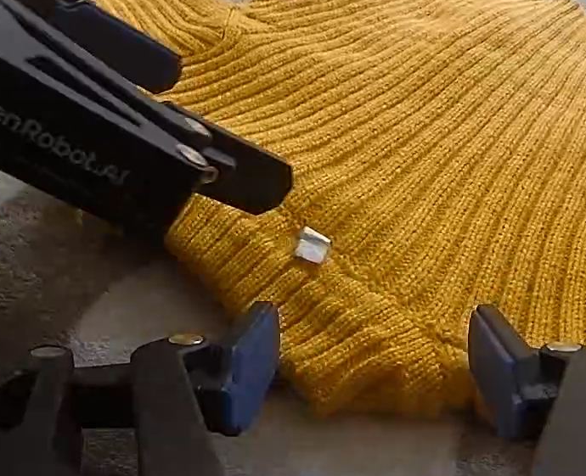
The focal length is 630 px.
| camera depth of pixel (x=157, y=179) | 13 cm |
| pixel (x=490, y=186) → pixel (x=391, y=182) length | 4 cm |
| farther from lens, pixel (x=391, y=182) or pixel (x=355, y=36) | pixel (x=355, y=36) |
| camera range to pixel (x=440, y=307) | 18 cm |
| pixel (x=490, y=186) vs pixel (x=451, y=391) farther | pixel (x=490, y=186) |
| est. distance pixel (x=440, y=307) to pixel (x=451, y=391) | 3 cm |
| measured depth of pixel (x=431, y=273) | 19 cm |
